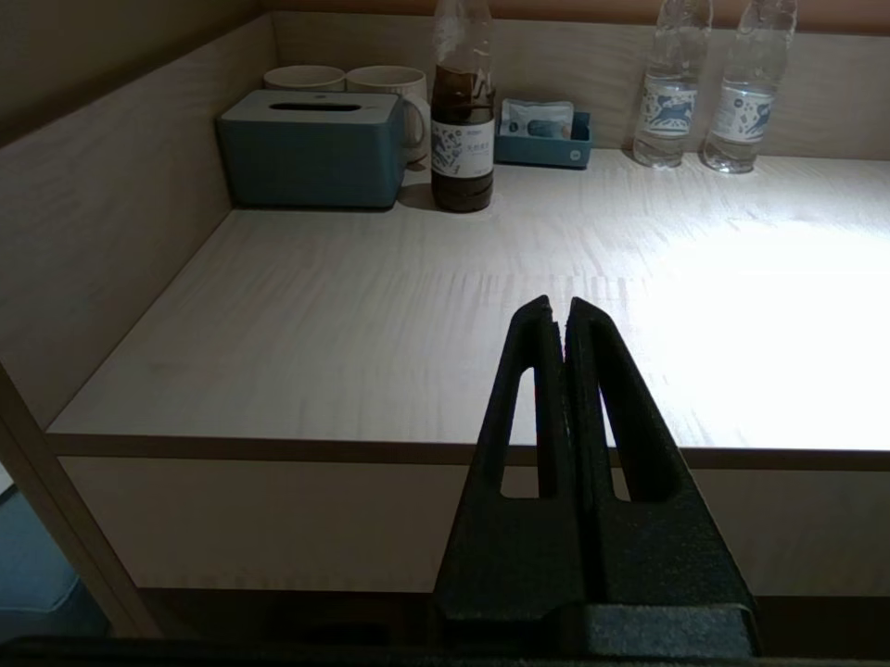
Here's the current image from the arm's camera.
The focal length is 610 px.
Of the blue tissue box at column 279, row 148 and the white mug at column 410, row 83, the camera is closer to the blue tissue box.
